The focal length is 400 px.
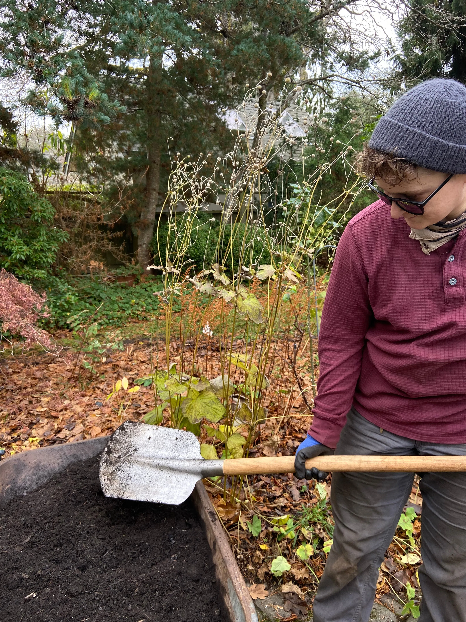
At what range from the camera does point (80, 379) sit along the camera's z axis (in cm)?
381

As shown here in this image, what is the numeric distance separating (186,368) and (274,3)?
21.6 feet

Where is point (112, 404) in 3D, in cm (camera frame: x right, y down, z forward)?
(-102, 79, 342)

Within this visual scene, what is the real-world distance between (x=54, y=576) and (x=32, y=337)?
7.23 ft

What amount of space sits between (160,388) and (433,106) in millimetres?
1652

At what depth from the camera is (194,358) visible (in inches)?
84.9

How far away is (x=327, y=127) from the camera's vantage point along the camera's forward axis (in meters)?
9.01

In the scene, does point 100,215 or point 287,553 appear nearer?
point 287,553

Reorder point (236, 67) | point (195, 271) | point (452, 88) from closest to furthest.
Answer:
point (452, 88)
point (236, 67)
point (195, 271)

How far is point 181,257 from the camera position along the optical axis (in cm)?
217

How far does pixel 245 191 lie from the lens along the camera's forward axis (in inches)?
71.0

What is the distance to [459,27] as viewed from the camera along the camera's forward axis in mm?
9578

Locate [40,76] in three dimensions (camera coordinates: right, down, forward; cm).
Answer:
(-193, -234, 404)

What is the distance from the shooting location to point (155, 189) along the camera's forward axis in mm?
7785

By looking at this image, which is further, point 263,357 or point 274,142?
point 263,357

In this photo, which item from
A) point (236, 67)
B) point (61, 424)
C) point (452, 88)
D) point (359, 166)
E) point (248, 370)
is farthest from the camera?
point (236, 67)

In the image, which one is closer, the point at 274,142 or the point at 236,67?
the point at 274,142

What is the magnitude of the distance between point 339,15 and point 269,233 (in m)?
6.20

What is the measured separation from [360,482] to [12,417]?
9.52 feet

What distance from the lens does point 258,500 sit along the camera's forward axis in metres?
2.29

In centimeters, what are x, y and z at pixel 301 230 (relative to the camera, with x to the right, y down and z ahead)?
(37, -43, 217)

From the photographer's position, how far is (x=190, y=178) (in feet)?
7.97

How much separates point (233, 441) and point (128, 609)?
82 centimetres
